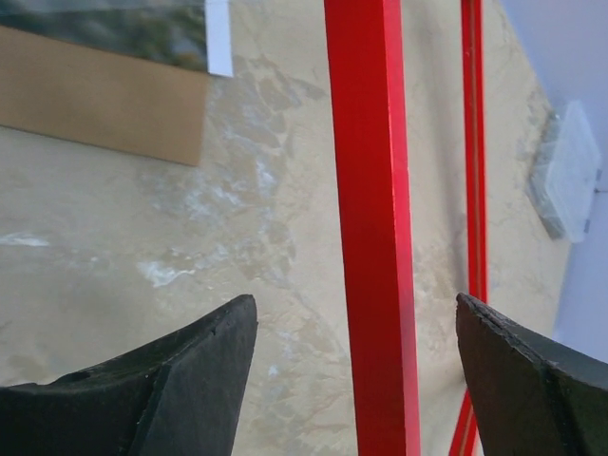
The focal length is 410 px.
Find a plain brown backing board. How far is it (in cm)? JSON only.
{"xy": [36, 85], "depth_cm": 21.3}
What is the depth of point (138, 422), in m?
0.069
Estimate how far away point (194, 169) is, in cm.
27.2
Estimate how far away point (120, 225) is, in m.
0.241
